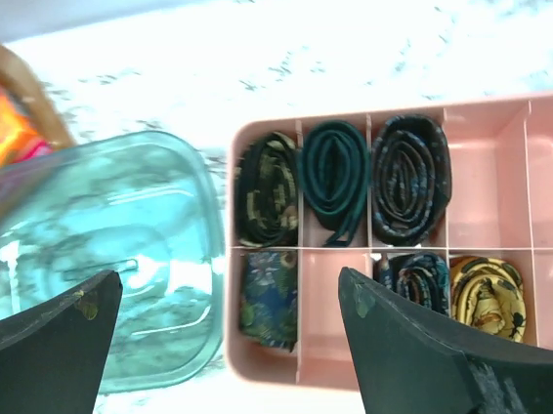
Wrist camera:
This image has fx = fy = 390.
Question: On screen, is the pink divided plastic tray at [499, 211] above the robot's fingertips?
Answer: yes

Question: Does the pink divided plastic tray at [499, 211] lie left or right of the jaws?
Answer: right

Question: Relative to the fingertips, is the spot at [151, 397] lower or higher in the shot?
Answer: lower

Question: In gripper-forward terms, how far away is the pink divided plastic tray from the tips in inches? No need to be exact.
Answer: 6 in

